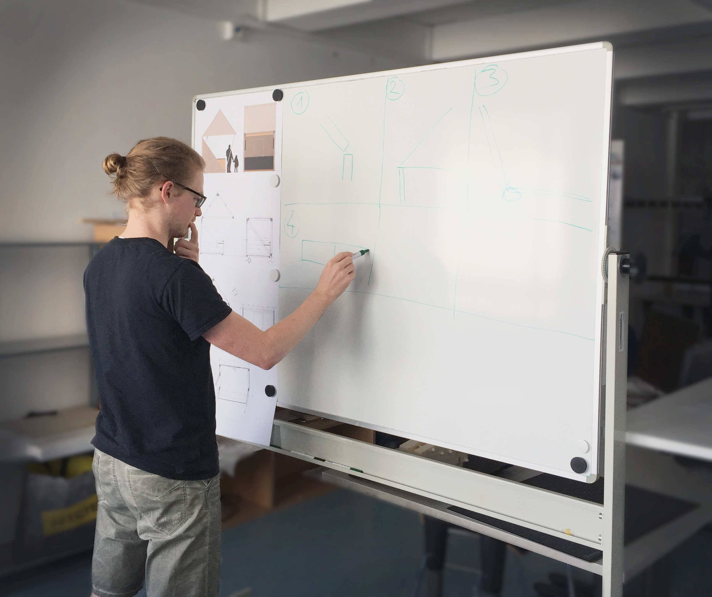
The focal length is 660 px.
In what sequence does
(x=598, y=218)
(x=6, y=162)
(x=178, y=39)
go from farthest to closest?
(x=178, y=39), (x=6, y=162), (x=598, y=218)

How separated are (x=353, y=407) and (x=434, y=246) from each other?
0.43 meters

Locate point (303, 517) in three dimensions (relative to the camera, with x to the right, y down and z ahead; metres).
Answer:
(-0.29, 1.20, 3.62)

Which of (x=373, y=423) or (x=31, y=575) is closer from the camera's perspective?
(x=373, y=423)

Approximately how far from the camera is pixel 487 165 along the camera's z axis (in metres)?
1.28

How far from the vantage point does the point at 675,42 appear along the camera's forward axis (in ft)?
14.8

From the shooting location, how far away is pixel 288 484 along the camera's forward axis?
4.08 m

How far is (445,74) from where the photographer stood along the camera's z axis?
52.1 inches

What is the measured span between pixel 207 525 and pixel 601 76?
1.14 metres

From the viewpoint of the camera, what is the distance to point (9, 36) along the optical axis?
2.73 meters

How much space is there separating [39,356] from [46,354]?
0.03 m

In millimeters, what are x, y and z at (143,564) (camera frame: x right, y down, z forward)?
(-485, 608, 1502)

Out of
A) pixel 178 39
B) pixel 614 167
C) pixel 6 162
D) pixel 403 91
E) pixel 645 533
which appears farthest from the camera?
pixel 614 167

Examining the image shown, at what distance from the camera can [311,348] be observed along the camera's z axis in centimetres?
160

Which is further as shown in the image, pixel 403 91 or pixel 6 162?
pixel 6 162

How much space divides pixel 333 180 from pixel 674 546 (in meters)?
1.63

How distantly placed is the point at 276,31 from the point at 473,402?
3.03 metres

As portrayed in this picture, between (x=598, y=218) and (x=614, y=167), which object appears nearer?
(x=598, y=218)

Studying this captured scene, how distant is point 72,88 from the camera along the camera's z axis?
295 cm

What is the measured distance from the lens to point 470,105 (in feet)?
4.23

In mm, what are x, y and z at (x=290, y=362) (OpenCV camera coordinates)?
(-165, 162, 1650)

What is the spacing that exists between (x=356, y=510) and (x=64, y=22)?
2.85 m

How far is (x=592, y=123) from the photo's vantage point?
114 centimetres
